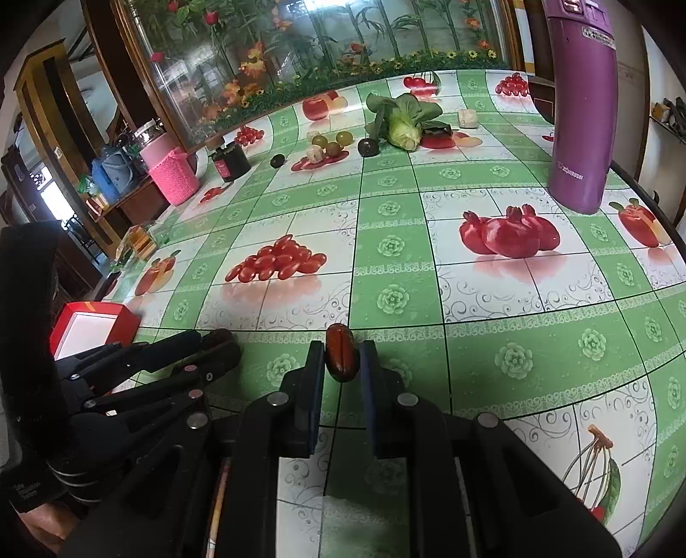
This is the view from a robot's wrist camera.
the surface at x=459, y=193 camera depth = 22 cm
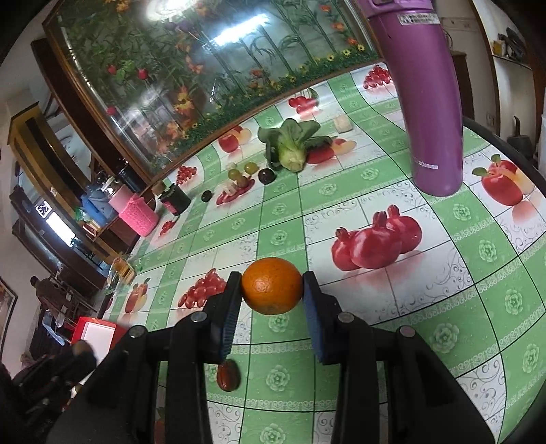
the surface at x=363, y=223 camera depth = 19 cm
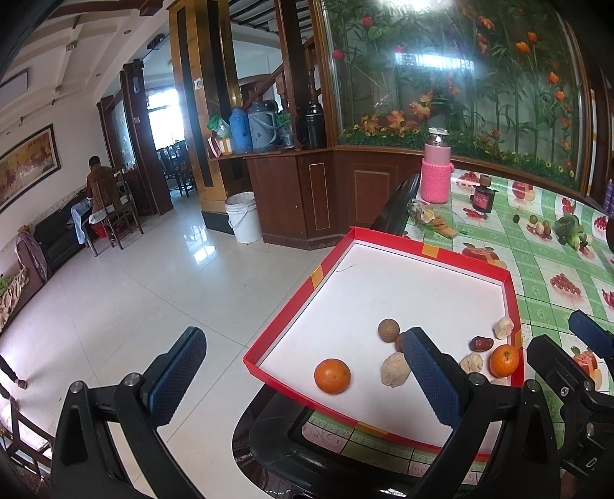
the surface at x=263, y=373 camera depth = 18 cm
